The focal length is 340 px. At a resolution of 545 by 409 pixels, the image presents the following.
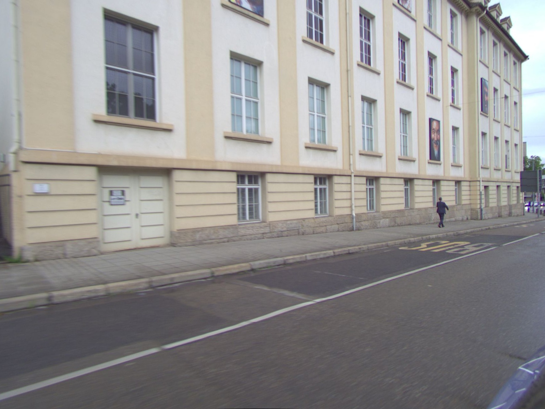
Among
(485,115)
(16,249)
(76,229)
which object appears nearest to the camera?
(16,249)

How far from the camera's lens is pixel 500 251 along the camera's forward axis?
36.0ft

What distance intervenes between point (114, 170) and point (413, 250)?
32.2ft

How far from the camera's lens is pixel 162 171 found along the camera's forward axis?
11.0m

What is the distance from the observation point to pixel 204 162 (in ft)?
37.9

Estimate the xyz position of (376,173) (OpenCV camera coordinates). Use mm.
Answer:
(5833, -1660, 19340)

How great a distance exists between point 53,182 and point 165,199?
3337mm

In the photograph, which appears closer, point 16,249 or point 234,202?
point 16,249

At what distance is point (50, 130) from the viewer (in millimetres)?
8501

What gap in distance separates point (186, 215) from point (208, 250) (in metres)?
1.74

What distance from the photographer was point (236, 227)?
12.5 m

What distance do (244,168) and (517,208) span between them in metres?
38.3

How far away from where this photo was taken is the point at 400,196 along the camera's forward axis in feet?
70.8

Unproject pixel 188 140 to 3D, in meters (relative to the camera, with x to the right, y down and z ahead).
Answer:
(-2.83, -2.07, 11.30)

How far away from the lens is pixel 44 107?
8.42m

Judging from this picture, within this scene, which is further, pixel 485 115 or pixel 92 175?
pixel 485 115

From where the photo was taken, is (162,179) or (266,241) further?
(266,241)

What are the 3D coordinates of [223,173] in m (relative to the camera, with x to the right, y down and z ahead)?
(-1.79, -1.09, 12.22)

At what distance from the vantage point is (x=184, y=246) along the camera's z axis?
35.9 ft

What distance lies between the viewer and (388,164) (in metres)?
20.6

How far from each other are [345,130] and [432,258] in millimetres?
9410

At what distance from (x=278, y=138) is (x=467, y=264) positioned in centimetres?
839

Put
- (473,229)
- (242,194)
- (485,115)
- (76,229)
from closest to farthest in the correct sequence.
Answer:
1. (76,229)
2. (242,194)
3. (473,229)
4. (485,115)
